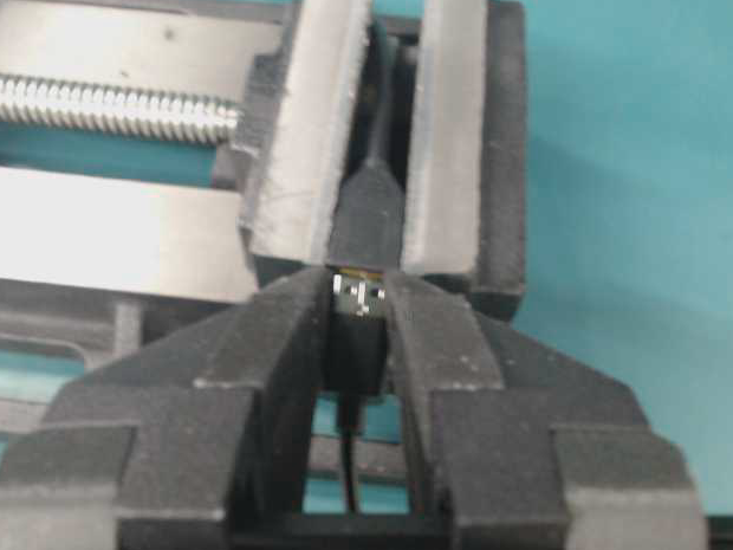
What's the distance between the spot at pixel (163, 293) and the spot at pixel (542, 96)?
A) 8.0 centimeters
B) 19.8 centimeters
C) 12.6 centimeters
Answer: C
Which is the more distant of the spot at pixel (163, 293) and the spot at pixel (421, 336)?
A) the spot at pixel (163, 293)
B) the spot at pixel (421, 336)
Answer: A
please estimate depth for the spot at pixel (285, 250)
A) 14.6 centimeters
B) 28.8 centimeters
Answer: A
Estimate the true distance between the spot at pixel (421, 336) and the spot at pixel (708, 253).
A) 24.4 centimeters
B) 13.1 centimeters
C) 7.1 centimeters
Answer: B
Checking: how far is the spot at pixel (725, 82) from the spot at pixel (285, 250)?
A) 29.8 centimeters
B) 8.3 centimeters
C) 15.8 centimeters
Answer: C
